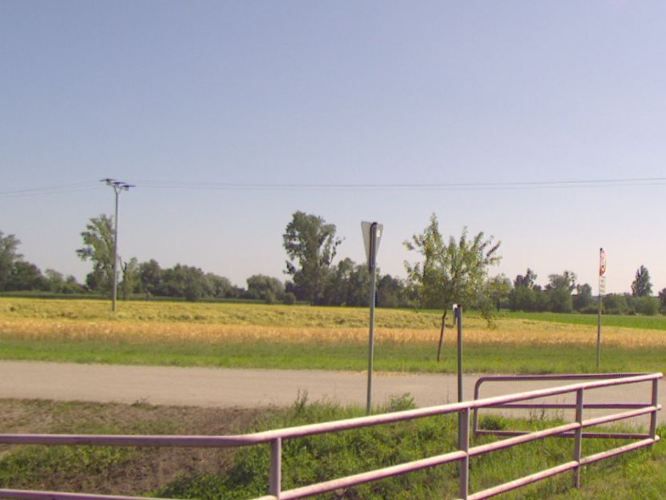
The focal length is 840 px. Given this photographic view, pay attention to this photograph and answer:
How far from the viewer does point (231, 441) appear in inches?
469

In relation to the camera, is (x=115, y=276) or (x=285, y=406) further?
(x=115, y=276)

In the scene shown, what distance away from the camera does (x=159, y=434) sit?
12495 millimetres

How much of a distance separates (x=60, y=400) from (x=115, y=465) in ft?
9.63

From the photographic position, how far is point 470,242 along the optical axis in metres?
25.1

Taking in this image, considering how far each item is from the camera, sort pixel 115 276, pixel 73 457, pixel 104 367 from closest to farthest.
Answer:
pixel 73 457, pixel 104 367, pixel 115 276

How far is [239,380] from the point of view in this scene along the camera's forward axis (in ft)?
56.4

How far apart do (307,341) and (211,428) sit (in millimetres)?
22890

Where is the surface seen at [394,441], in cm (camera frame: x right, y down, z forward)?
(84, 249, 1123)

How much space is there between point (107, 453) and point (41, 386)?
15.1 ft

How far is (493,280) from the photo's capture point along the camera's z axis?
2668 centimetres

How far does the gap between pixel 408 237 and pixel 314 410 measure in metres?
13.9

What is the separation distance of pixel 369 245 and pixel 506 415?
3.15m

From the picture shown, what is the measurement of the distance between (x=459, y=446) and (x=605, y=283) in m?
10.6

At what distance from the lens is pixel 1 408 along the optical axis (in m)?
14.2

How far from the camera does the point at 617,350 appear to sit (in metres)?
38.5

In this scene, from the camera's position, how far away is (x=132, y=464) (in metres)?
11.8

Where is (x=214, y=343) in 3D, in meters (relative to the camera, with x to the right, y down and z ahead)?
(-4.79, 3.67, 34.39)

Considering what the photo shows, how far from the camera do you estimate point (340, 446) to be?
37.4ft

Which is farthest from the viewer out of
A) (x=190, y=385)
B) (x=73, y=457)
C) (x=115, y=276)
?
(x=115, y=276)

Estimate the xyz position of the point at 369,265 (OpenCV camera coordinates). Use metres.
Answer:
(0.52, 0.21, 11.67)

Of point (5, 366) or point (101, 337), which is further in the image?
point (101, 337)

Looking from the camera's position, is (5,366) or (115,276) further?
(115,276)
